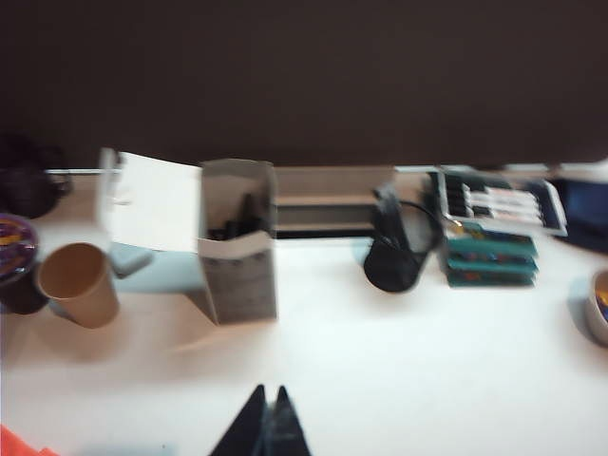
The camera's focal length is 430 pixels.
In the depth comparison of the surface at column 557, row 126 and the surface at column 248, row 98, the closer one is the surface at column 248, row 98.
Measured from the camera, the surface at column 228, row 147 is 66.6 centimeters away.
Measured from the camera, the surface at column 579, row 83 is 65.6 centimeters away.
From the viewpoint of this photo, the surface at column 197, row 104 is 59.9 centimeters away.
